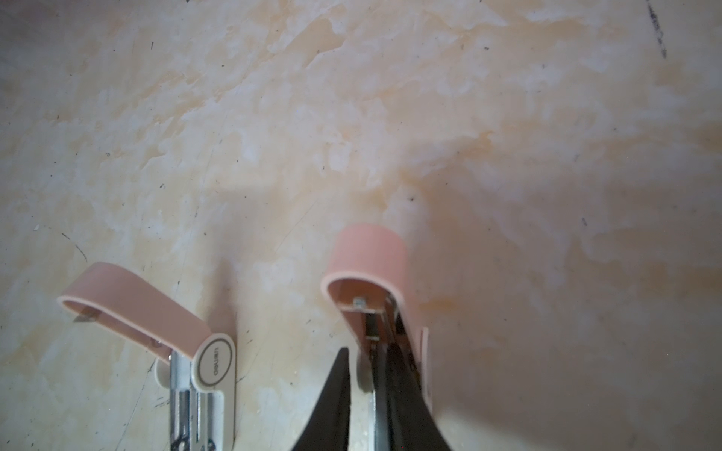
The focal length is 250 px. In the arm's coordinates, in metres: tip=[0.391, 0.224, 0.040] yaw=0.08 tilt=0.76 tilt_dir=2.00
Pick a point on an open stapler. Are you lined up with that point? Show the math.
Open stapler: pixel (367, 258)
Where the gripper would land if it went straight down: (381, 347)
Error right in the image ≈ 0.014 m, after correcting for the viewing angle (in raw pixels, the point is left of the landing spot)
Error up in the image ≈ 0.033 m
Image right, in the arm's axes = (cos(yaw), sin(yaw)) = (cos(0.08), sin(0.08)) = (0.997, 0.080)
Image up, in the arm's axes = (-sin(yaw), cos(yaw)) = (-0.080, 0.997)
Move = error right * image right + error up * image up = 0.014 * (0.997, 0.080) + 0.033 * (-0.080, 0.997) = (0.011, 0.034) m
Goal = tip + move = (0.391, 0.224) + (0.011, 0.034) = (0.402, 0.258) m
Distance to move = sqrt(0.011^2 + 0.034^2) = 0.036 m
Lined up (within 0.02 m)? 0.036 >= 0.02, so no
